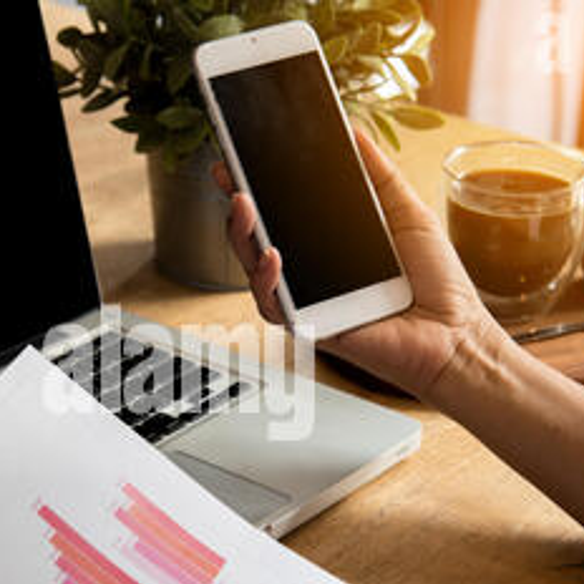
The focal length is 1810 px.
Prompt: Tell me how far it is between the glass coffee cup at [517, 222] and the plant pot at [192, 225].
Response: Somewhere around 17.9cm.

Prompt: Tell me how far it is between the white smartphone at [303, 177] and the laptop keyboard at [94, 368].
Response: Somewhere around 13.9cm.

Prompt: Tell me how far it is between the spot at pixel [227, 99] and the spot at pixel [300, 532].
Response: Somewhere around 21.6cm.

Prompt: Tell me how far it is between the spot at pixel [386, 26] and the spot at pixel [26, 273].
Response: Somewhere around 23.7cm.

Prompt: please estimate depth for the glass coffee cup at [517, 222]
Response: It's about 94.0cm away.

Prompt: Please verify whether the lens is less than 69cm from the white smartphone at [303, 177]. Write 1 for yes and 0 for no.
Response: 0

